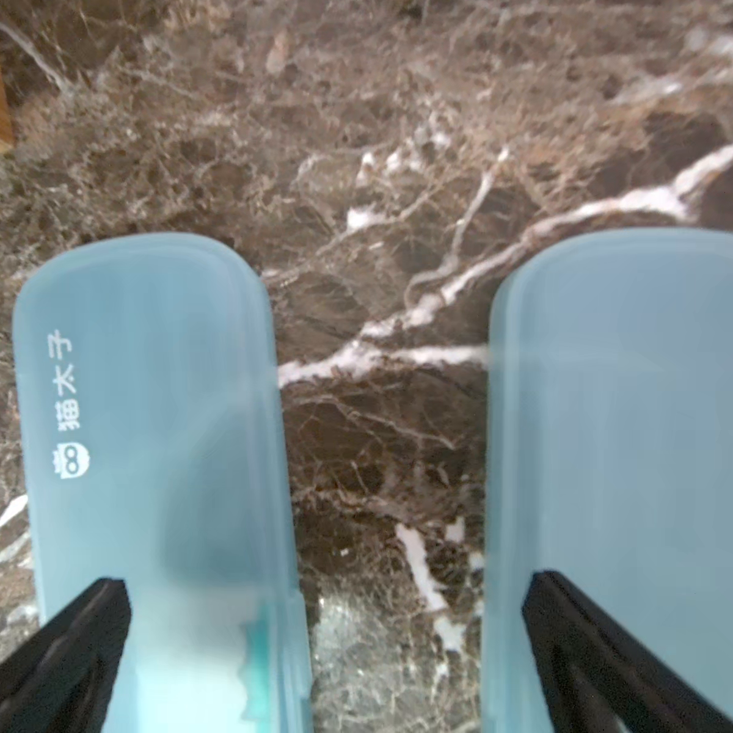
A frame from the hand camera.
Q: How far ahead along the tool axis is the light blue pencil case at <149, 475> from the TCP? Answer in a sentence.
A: Ignoring sideways offset, the light blue pencil case at <149, 475> is ahead of the fingertips along the approach axis by 3.7 cm.
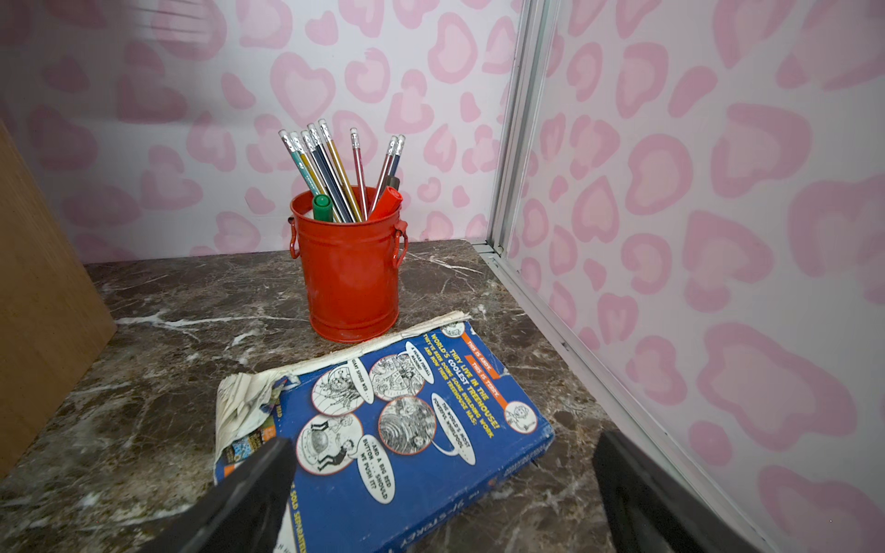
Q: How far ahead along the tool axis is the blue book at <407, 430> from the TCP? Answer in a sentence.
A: Ignoring sideways offset, the blue book at <407, 430> is ahead of the fingertips along the approach axis by 7.6 cm.
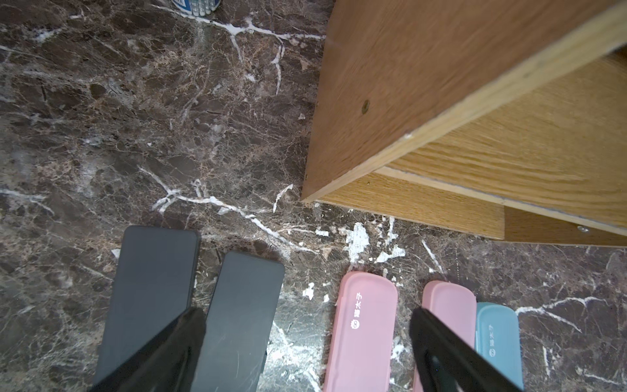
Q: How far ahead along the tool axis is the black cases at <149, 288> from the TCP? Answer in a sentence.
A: Ignoring sideways offset, the black cases at <149, 288> is ahead of the fingertips along the approach axis by 8.9 cm.
